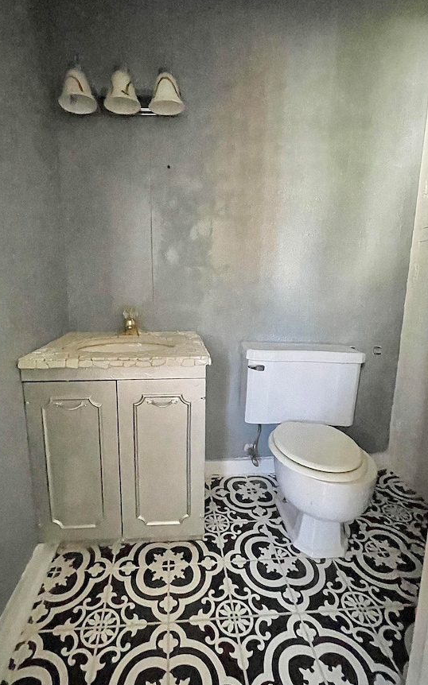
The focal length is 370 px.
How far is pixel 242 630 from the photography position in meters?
1.22

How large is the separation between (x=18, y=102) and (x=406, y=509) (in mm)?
2429

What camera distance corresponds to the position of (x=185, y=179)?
1.77 m

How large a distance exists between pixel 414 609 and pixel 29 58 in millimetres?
2478

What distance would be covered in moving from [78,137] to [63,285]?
69cm

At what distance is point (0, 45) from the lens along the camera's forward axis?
116 centimetres

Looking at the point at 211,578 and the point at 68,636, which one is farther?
the point at 211,578

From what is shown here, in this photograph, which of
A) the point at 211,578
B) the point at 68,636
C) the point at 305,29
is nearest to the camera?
the point at 68,636

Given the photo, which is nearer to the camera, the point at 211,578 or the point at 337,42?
the point at 211,578

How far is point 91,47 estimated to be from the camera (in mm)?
1624

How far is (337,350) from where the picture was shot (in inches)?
72.1

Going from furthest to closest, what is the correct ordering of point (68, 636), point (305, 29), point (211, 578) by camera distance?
1. point (305, 29)
2. point (211, 578)
3. point (68, 636)

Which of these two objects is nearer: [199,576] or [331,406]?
[199,576]

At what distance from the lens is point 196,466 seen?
58.1 inches

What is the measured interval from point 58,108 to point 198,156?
0.67 m

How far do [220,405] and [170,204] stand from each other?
3.54 ft

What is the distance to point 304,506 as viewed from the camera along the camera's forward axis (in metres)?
1.43

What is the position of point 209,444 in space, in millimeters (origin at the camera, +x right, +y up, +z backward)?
(-26, -574, -2062)

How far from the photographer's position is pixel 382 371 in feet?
6.74

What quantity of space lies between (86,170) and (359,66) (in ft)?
4.50

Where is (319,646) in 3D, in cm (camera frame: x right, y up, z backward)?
(33, -97, -118)

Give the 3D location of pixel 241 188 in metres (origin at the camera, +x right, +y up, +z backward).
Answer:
(0.13, 0.75, -1.80)

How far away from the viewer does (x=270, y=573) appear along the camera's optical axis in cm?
145
